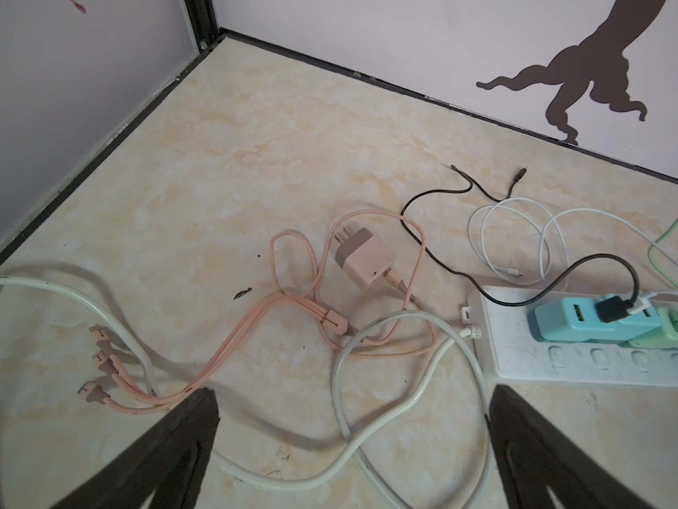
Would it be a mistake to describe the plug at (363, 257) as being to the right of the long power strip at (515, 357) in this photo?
Yes
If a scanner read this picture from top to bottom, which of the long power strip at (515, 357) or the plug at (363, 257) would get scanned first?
The plug
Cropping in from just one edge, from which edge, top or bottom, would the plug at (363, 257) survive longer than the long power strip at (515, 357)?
Bottom
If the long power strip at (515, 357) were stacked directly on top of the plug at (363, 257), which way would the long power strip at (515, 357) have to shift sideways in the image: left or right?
Left
